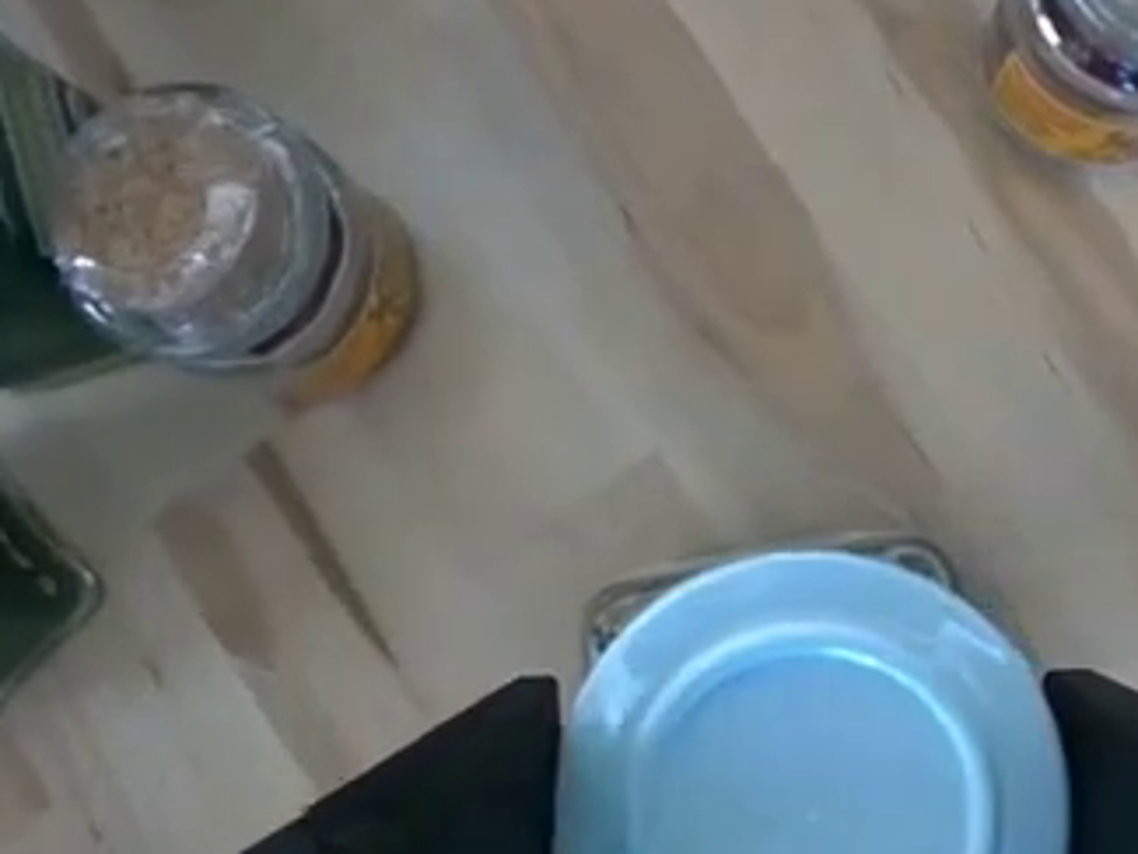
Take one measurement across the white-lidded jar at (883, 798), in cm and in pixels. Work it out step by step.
Real span ≈ 4.3 cm
Edge pixels: (558, 832), (1066, 780)
Span in pixels = sqrt((1066 - 558)^2 + (832 - 780)^2) = 511 px
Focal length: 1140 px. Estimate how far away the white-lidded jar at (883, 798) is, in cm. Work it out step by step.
Depth = focal length * real span / span in pixels = 1140 * 4.3 / 511 = 9.6 cm
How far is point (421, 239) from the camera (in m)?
0.208
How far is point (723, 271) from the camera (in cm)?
20.5
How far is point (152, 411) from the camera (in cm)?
21.0
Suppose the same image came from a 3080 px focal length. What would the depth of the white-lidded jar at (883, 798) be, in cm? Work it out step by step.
Depth = focal length * real span / span in pixels = 3080 * 4.3 / 511 = 25.9 cm
